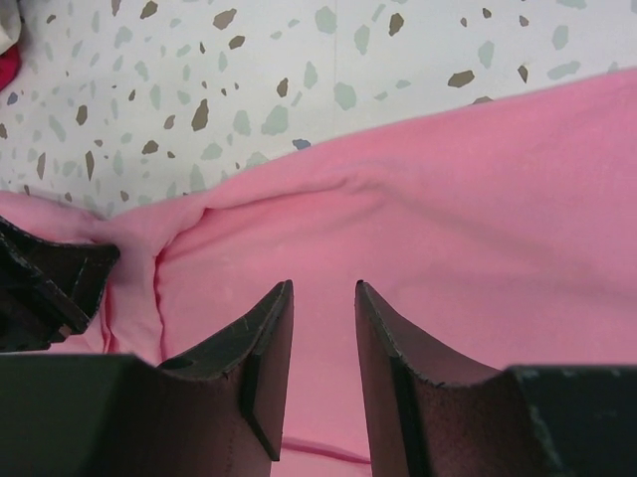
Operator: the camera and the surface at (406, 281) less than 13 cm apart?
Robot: No
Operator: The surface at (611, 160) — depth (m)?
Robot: 0.193 m, roughly.
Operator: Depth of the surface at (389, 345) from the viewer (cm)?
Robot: About 8.6 cm from the camera.
